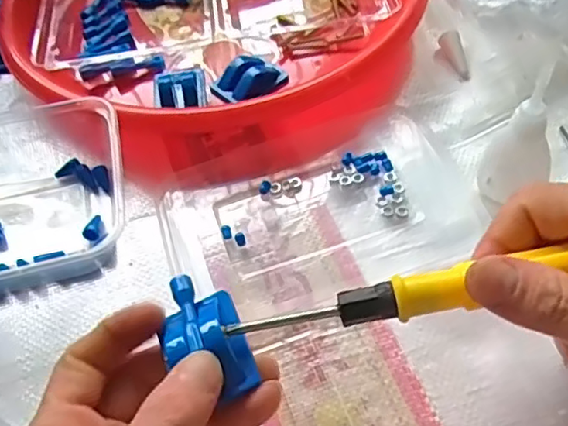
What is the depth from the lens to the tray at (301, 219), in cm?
34.0
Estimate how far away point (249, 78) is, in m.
0.391
